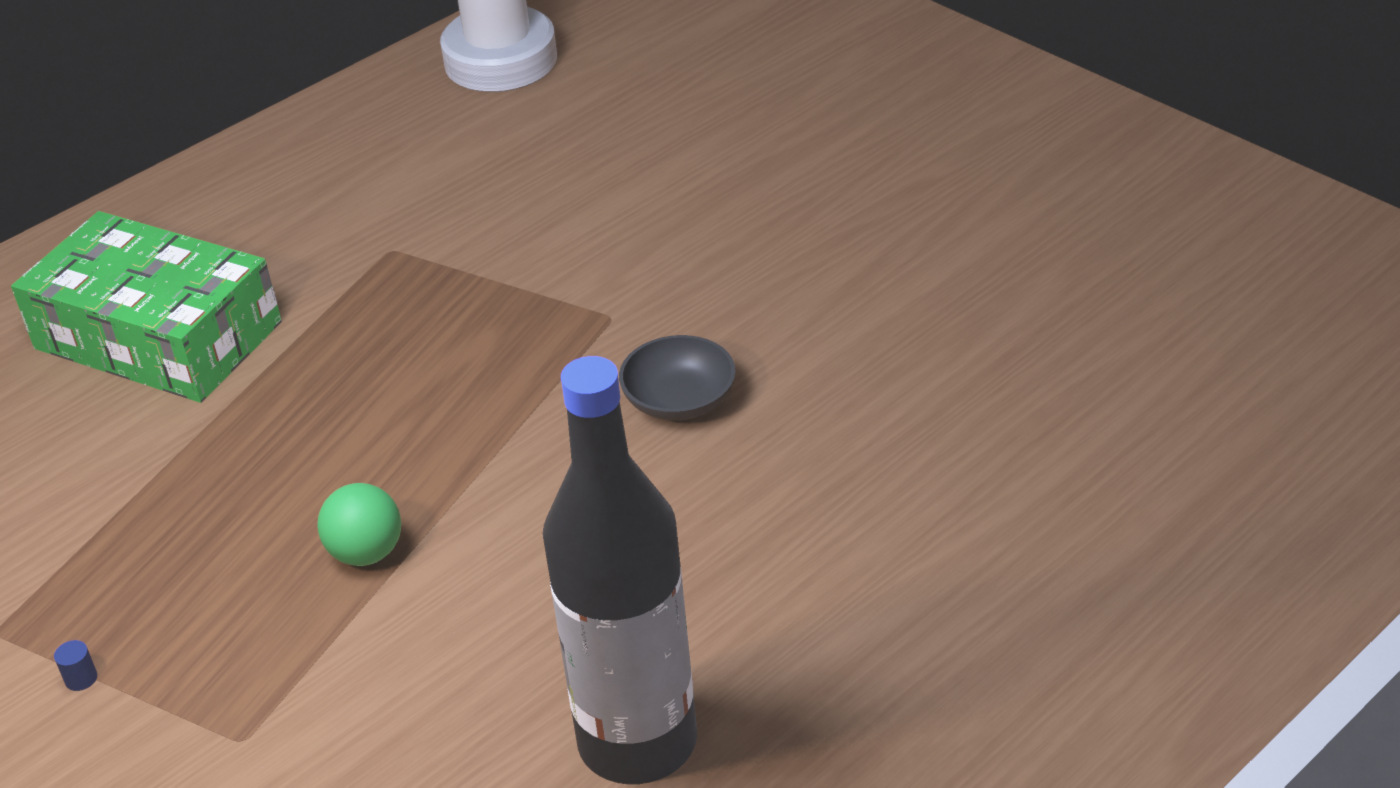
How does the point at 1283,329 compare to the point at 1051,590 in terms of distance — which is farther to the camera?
the point at 1283,329

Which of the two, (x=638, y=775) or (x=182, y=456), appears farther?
(x=182, y=456)

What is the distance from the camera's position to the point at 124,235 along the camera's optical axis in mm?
1572

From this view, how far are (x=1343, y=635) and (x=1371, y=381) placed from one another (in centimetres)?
25.4

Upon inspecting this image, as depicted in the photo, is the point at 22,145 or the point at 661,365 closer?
the point at 661,365

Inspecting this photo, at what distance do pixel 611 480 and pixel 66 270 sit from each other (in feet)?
2.156

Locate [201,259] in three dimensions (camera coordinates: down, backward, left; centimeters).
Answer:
(-10.5, -154.1, 38.7)

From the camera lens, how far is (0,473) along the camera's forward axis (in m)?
1.468

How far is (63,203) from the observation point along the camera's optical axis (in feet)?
9.887

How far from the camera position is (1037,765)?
1211mm

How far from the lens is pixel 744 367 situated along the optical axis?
4.939 feet

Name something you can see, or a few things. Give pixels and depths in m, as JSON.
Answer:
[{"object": "ball", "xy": [359, 524], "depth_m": 1.335}, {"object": "cylinder", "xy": [75, 665], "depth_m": 1.288}]

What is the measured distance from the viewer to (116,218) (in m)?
1.590

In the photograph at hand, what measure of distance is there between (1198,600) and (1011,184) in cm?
47.8

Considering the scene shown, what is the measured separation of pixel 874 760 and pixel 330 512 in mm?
404

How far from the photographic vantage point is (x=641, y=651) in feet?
3.742

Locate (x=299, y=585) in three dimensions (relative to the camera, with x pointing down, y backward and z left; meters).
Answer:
(0.132, -1.363, 0.275)

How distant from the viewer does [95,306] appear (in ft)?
4.938
